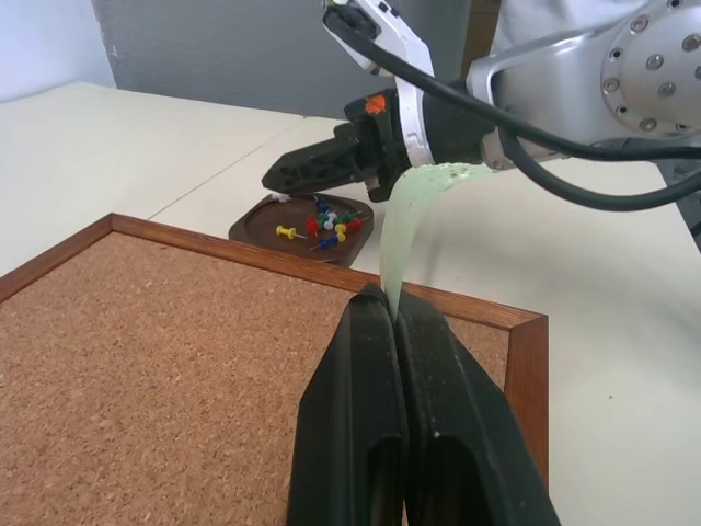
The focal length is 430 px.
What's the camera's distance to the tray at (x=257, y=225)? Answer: 11.9 in
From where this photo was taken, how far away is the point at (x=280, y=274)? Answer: 10.2 in
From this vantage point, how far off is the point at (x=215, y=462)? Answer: 6.3 in
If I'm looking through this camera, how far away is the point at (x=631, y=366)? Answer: 8.3 in
